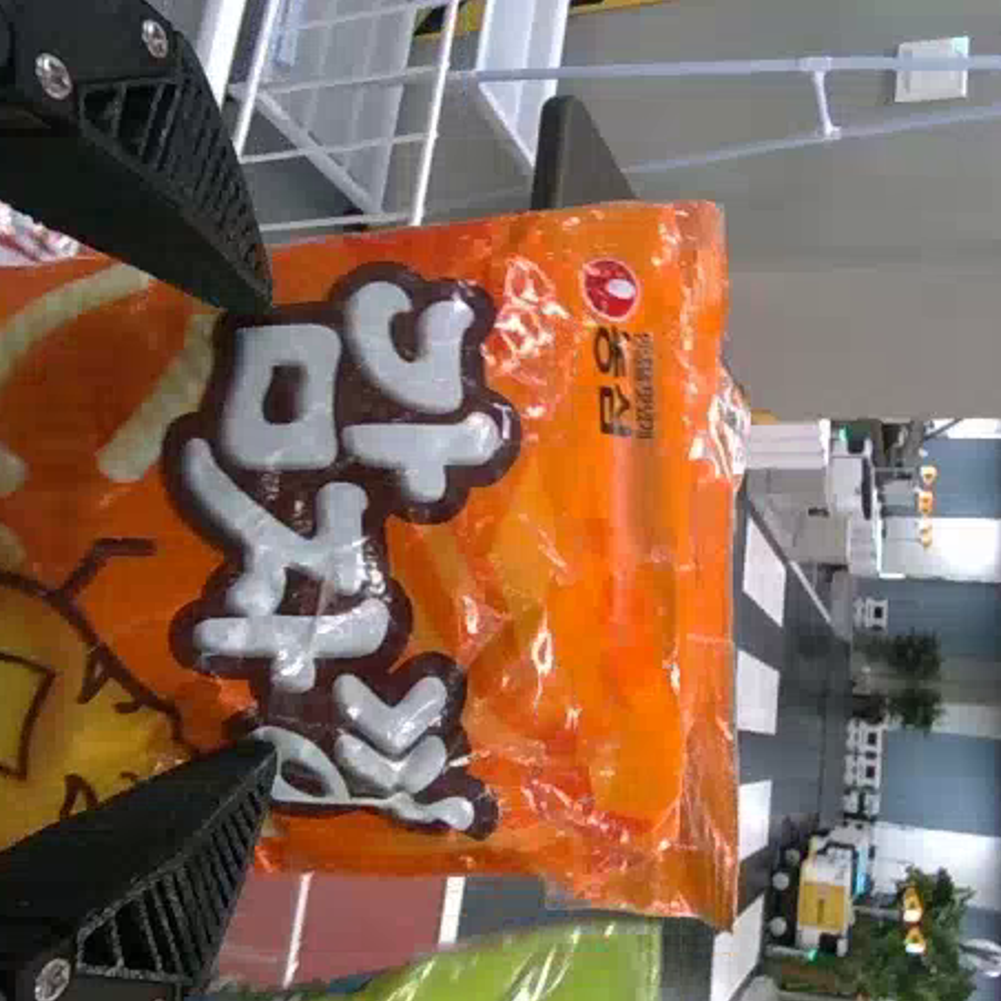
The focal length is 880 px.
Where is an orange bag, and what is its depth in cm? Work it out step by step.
Pixel: (585, 594)
Edge pixels: (323, 240), (323, 871)
Span in the image = 871 − 240 = 631 px
Physical span ≈ 13.9 cm
Distance = focal length × physical span ÷ span in the image = 880 × 13.9 ÷ 631 = 19.4 cm
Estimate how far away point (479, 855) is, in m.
0.19
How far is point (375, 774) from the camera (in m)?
0.18
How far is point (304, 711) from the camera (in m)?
0.18
